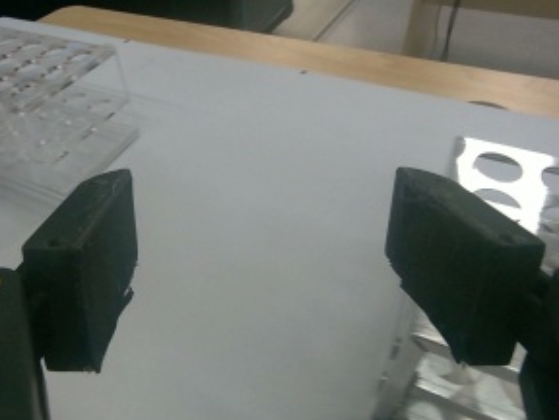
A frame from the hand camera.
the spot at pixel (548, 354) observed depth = 0.071 m
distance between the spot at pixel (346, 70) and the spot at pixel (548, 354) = 0.383 m
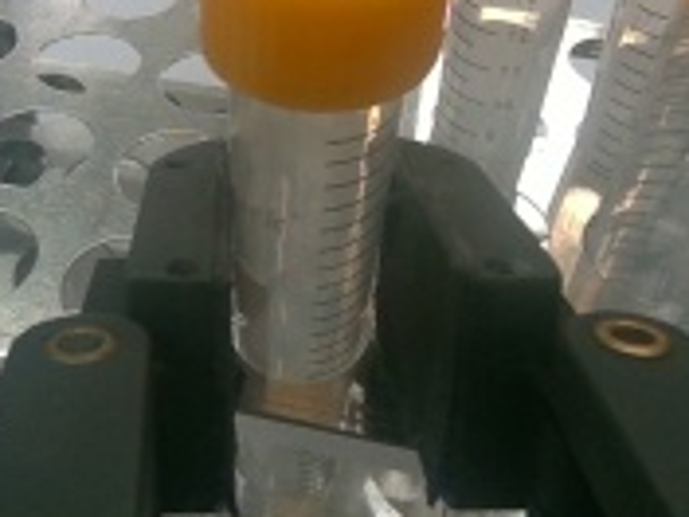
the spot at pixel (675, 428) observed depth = 0.064 m
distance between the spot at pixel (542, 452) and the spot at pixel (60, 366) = 0.044 m
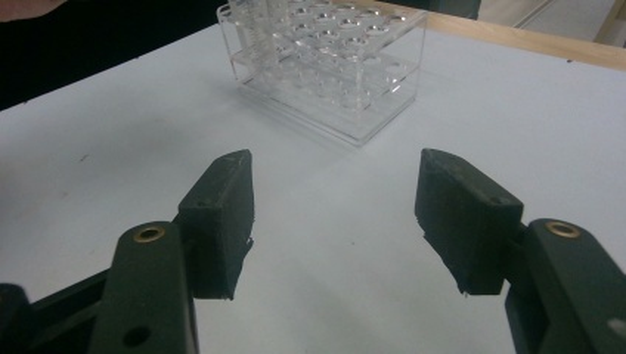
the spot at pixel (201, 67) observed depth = 0.362 m
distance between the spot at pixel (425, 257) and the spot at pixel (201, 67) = 0.314 m
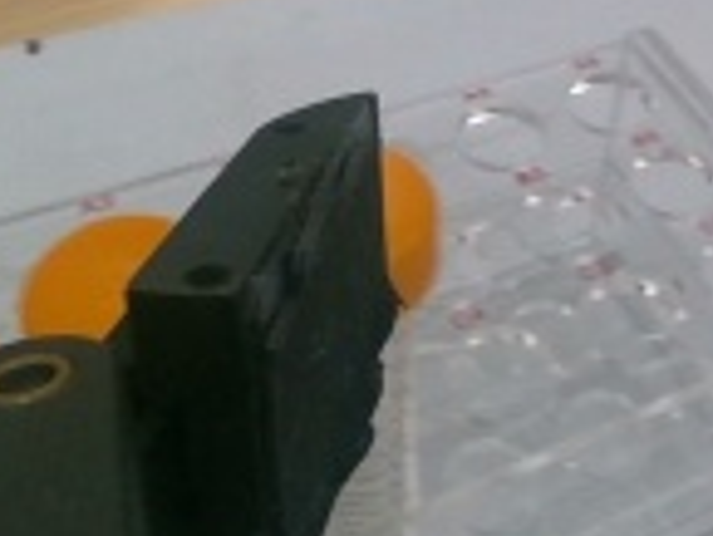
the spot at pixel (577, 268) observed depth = 0.182 m
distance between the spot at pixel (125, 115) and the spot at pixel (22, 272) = 0.132 m
